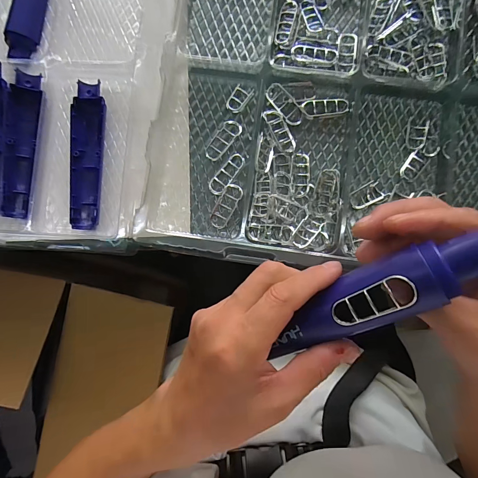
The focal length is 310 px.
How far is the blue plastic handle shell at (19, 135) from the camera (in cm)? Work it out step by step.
Edges: (26, 74), (9, 217)
Actual size: about 16.6 cm
Apparent size = sqrt((26 - 9)^2 + (217 - 74)^2) = 144 px
Depth = focal length * actual size / apparent size = 310 * 16.6 / 144 = 35.7 cm
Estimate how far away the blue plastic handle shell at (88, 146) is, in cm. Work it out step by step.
Edges: (89, 84), (82, 230)
Actual size: about 16.9 cm
Apparent size = sqrt((89 - 82)^2 + (230 - 84)^2) = 146 px
Depth = focal length * actual size / apparent size = 310 * 16.9 / 146 = 35.9 cm
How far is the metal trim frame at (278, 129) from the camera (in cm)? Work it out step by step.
Edges: (268, 110), (289, 152)
Actual size: about 5.3 cm
Apparent size = sqrt((289 - 268)^2 + (152 - 110)^2) = 47 px
Depth = focal length * actual size / apparent size = 310 * 5.3 / 47 = 35.0 cm
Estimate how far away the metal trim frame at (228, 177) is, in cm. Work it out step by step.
Edges: (242, 157), (211, 192)
Actual size: about 5.4 cm
Apparent size = sqrt((242 - 211)^2 + (192 - 157)^2) = 47 px
Depth = focal length * actual size / apparent size = 310 * 5.4 / 47 = 35.6 cm
